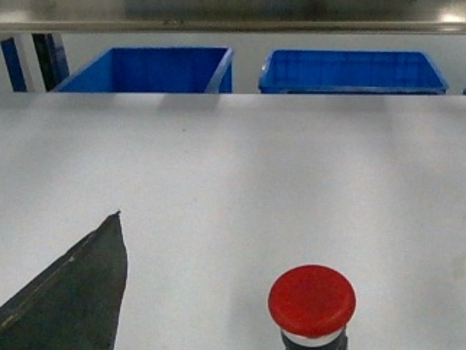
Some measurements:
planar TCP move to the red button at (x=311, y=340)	Left: 0.005 m; down: 0.140 m.
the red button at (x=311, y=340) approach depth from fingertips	0.093 m.
